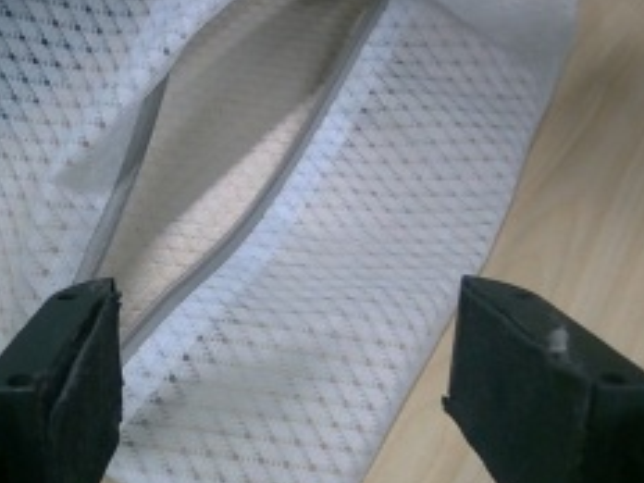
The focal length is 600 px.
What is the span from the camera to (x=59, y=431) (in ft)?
0.22

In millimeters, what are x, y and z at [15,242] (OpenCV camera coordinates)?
(-98, 0, 182)

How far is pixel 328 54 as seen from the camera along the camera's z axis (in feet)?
0.82

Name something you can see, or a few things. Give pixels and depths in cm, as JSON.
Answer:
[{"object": "grey zipper", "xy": [265, 206], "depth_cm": 20.8}]

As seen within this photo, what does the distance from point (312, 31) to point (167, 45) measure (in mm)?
74

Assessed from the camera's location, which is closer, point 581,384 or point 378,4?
point 581,384

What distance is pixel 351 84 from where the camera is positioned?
0.24 m

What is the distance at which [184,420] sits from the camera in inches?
6.37

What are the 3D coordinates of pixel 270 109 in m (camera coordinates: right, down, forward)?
(-0.020, -0.050, 0.230)

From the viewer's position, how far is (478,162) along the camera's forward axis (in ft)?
0.76

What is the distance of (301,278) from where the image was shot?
194mm

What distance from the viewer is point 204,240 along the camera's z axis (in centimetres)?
19.7

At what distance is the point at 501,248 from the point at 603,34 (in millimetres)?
129

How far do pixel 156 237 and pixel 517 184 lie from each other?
0.436ft

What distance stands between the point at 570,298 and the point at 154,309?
138 millimetres

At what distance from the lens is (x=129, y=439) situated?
0.15m

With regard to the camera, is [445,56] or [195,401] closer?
[195,401]

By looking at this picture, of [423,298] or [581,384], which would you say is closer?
[581,384]
